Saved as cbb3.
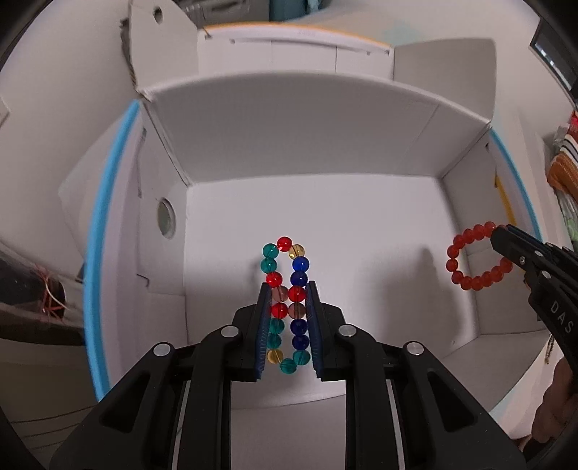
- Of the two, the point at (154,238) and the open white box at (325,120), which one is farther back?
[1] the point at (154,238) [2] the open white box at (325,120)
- [2]
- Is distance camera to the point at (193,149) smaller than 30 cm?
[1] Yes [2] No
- [1]
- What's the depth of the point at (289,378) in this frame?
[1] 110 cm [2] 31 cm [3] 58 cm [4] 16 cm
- [4]
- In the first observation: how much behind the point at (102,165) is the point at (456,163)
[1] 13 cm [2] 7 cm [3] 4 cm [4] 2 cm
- [1]
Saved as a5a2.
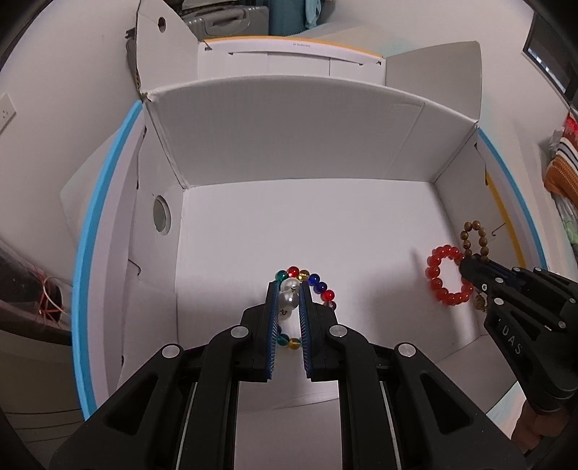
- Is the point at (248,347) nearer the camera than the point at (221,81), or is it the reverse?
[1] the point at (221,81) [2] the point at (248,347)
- [2]
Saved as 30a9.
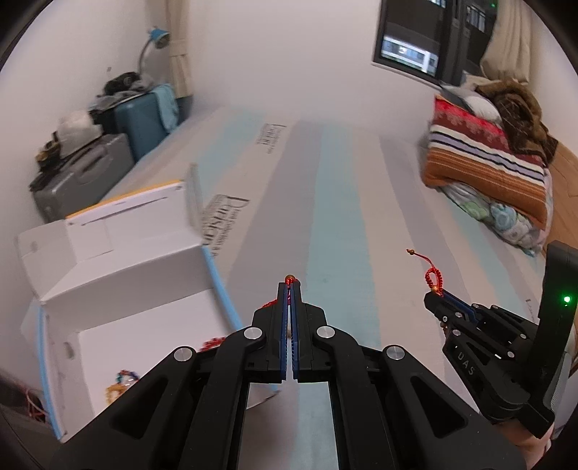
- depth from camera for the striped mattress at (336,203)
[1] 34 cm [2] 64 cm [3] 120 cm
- [2]
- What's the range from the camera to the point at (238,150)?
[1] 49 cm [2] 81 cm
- [2]
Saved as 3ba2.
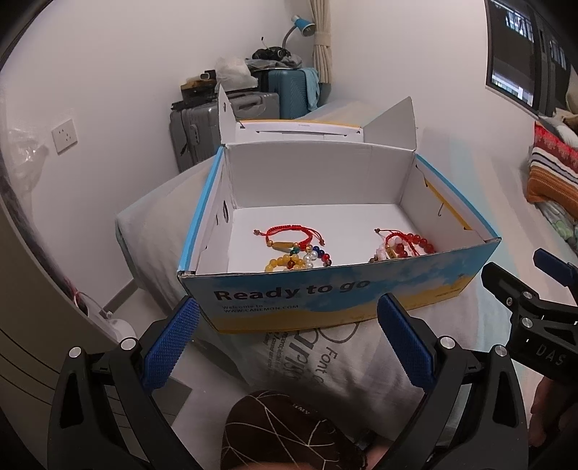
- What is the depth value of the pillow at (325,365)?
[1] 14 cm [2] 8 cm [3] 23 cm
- [3]
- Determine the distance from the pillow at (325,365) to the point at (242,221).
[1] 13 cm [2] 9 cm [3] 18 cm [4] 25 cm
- [4]
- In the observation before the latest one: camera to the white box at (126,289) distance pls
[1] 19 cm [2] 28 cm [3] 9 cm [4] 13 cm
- [2]
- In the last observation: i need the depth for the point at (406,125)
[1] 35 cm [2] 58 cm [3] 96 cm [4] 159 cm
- [1]
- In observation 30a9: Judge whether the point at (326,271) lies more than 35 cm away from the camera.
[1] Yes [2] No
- [1]
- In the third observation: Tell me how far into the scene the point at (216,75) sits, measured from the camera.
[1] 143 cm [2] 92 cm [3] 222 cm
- [2]
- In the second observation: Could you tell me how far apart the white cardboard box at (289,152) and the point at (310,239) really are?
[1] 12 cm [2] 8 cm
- [2]
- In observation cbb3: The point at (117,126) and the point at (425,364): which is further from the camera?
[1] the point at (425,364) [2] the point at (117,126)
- [2]
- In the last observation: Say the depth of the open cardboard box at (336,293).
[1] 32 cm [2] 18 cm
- [2]
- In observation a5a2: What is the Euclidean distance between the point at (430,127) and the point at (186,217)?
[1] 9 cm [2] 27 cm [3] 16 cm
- [2]
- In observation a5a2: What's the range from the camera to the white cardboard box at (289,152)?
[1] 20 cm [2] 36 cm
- [1]
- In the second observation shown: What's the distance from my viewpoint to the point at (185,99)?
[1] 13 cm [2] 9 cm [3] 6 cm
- [1]
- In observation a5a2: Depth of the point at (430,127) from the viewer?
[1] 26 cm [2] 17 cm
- [2]
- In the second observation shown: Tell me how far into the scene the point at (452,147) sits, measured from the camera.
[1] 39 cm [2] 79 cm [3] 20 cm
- [3]
